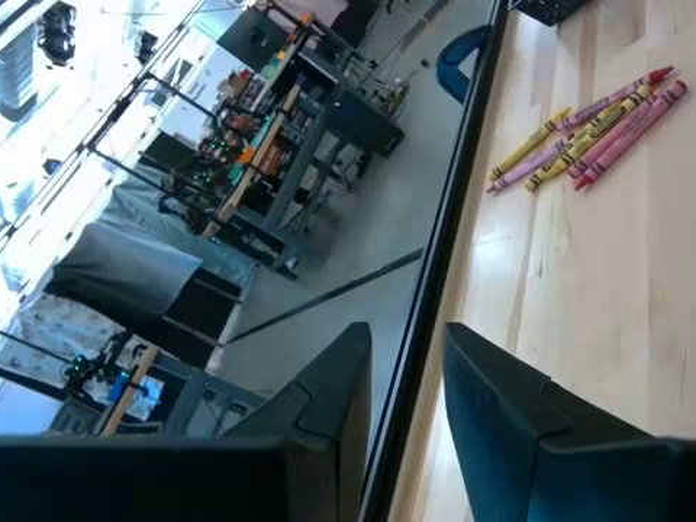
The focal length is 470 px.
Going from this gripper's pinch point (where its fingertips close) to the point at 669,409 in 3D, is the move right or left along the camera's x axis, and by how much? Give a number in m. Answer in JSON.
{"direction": "right", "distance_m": 0.134}

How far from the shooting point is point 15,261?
3553 millimetres

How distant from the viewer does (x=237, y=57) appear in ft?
11.40

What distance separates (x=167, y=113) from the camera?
143.66 inches

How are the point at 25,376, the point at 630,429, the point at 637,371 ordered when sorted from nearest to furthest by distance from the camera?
the point at 630,429, the point at 637,371, the point at 25,376

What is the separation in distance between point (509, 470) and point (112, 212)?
3689mm

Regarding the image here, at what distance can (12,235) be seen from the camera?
3536 millimetres

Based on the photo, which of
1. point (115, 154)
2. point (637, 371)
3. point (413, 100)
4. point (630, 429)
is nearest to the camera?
point (630, 429)

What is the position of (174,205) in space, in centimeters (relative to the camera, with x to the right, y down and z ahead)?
(-120.3, -39.0, 332.7)

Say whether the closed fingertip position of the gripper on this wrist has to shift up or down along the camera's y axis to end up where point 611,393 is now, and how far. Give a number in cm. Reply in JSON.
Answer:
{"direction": "down", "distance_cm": 4.9}

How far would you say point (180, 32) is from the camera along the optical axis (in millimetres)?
3734

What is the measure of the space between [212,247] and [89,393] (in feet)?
5.12

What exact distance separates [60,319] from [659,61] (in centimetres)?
314.2

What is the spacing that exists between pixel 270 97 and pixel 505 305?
337.6 centimetres

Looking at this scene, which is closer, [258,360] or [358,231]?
[358,231]

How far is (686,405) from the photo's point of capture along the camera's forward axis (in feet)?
0.67

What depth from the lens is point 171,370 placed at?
7.230ft

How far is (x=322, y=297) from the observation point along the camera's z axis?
3.40 metres

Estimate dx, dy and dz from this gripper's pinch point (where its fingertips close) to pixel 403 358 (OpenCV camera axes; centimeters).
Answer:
(3.3, 6.3, 29.0)

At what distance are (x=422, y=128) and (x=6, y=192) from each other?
10.542 feet

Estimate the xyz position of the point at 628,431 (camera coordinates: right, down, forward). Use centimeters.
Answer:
(3.7, 2.2, 5.9)

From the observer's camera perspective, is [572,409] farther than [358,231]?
No

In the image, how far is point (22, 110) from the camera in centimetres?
355.5

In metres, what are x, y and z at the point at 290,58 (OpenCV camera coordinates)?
(-0.404, -1.444, 3.373)

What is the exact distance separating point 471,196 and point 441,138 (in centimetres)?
270.9

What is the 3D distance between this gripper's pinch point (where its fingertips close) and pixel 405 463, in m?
0.28
